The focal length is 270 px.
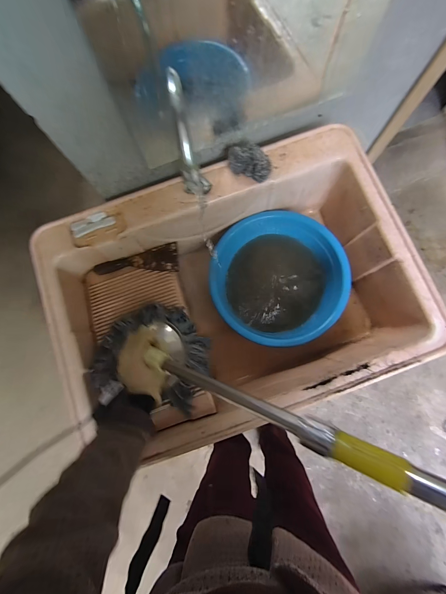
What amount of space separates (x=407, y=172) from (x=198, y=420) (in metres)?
1.70

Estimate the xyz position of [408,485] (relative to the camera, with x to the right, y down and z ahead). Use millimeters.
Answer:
(164, 167, 235)

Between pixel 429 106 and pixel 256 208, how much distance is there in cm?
148.8

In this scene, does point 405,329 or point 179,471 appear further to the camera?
point 179,471

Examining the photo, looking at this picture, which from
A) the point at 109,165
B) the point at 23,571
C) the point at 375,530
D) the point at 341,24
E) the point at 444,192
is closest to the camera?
the point at 23,571

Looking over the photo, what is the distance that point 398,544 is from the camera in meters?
1.12

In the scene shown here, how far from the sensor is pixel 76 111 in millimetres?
441

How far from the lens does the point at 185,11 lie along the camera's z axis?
80.3 cm

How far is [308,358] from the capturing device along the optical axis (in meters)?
0.76

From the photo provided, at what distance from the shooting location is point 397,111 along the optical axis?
75.2 centimetres

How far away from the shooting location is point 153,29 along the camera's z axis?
0.80 m

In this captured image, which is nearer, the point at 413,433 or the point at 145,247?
the point at 145,247

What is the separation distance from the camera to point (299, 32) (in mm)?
1703

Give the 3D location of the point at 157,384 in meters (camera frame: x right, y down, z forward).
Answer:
(-0.127, 0.169, 0.513)

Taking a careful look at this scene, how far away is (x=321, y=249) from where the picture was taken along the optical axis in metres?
0.72

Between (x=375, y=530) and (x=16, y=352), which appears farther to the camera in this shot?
(x=16, y=352)

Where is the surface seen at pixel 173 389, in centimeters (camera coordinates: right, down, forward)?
(-10.2, 19.2, 55.2)

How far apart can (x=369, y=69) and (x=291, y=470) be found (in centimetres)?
107.2

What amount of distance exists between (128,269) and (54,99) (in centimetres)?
35.8

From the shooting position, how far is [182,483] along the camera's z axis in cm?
119.7

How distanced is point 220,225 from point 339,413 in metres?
1.07

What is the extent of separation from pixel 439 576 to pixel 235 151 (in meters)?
1.80

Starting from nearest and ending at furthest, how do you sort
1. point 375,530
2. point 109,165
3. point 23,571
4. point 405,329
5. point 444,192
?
point 23,571
point 109,165
point 405,329
point 375,530
point 444,192
